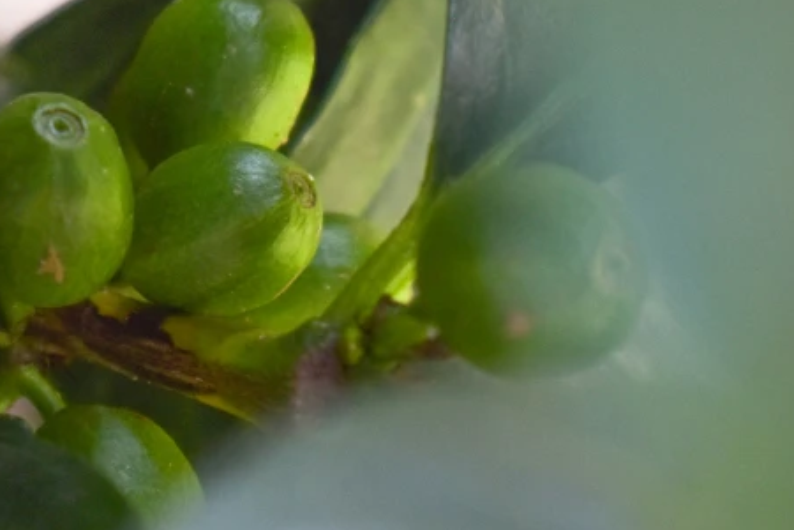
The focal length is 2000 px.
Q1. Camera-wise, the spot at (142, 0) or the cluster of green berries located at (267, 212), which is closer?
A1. cluster of green berries located at (267, 212)

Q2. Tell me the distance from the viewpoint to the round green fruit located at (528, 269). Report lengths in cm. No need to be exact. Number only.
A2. 13

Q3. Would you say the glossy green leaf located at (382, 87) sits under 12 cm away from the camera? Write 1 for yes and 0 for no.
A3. 0

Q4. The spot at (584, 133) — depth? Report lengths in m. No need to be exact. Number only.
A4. 0.14

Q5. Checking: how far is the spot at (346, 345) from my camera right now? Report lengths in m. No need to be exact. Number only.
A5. 0.13

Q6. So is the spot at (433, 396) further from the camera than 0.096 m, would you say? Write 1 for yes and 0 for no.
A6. 1

